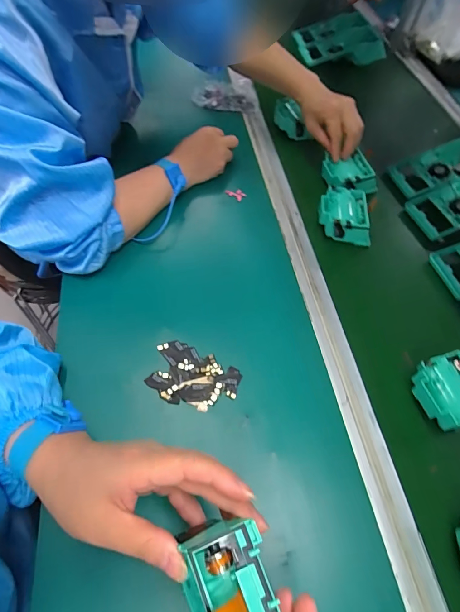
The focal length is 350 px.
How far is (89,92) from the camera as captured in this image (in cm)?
42.3

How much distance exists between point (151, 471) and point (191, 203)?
41.7 centimetres

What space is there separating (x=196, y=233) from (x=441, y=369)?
1.228 ft

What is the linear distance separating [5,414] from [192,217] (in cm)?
36.8

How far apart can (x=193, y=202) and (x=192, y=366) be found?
27.5cm

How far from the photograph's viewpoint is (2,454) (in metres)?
0.266

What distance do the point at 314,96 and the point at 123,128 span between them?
0.349 m

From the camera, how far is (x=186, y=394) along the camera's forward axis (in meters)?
0.370

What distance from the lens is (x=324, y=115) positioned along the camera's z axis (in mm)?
549

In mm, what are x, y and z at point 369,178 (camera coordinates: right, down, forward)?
(220, -202, 559)

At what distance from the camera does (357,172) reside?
1.836ft

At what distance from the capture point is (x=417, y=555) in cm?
30.8

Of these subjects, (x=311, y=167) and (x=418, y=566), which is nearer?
(x=418, y=566)

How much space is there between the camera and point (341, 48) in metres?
0.856

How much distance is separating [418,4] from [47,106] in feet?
3.285

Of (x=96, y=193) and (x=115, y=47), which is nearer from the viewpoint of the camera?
(x=96, y=193)

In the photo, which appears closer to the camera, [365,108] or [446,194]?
[446,194]

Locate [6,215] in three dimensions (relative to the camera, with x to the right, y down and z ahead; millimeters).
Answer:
(-238, -96, 374)

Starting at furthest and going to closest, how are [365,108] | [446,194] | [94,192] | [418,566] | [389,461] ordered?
[365,108] → [446,194] → [94,192] → [389,461] → [418,566]

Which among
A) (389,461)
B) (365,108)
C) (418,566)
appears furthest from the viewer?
(365,108)

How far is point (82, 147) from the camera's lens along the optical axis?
390mm

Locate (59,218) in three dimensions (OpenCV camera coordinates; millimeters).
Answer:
(-184, -95, 380)

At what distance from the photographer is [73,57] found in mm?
381
